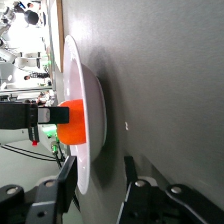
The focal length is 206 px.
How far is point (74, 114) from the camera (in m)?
0.258
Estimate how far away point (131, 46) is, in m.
0.170
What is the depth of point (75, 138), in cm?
25.9
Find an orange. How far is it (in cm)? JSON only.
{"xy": [70, 124], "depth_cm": 25.6}
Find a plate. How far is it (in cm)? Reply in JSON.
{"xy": [91, 92], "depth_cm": 22.6}
